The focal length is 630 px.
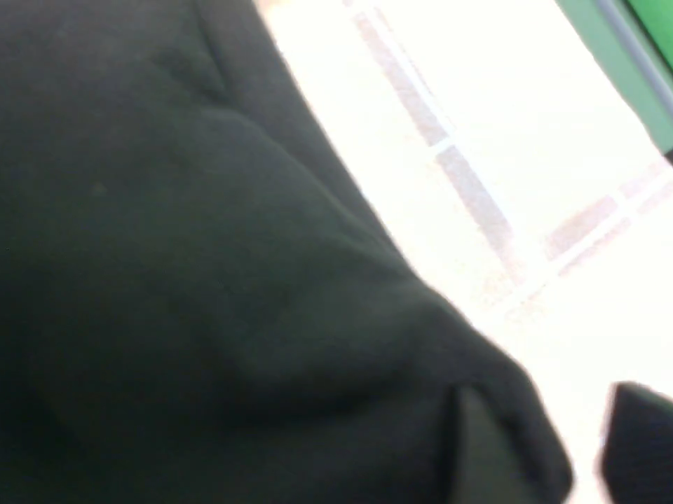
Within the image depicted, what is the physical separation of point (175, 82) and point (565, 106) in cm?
13.4

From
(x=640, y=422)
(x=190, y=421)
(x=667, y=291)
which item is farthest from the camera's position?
(x=667, y=291)

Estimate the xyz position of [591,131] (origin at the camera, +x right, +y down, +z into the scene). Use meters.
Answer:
(0.089, -0.042, 0.227)

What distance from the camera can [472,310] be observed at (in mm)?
189

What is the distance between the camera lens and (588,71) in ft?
0.77

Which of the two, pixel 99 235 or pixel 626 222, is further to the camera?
pixel 626 222

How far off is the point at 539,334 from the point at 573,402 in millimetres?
22

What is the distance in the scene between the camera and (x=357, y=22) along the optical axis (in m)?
0.20

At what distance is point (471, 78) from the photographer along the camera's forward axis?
0.21 metres

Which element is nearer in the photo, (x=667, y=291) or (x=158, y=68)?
(x=158, y=68)

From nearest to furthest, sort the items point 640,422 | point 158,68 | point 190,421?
point 640,422 → point 190,421 → point 158,68

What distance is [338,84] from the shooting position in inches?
7.62

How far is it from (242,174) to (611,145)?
138mm

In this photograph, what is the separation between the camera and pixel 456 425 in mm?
95

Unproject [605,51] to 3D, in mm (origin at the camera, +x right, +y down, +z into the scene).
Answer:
(96, -72, 234)

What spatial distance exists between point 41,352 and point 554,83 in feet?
0.61

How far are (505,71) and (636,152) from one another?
0.188ft

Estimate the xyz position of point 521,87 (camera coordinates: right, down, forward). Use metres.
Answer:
(0.063, -0.056, 0.221)

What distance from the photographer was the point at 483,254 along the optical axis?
196 mm

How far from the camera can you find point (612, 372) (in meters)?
0.20

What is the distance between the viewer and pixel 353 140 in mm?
190

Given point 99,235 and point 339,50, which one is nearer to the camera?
point 99,235

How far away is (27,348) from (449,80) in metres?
0.15
